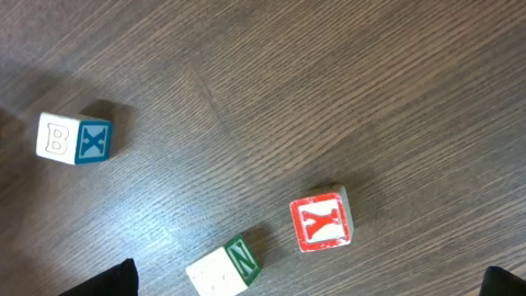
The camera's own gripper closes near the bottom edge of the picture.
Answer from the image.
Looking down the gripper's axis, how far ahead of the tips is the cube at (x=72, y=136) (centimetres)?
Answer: Something like 13.7 cm.
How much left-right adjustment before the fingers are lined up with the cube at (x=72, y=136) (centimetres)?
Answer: It's 15.2 cm left.
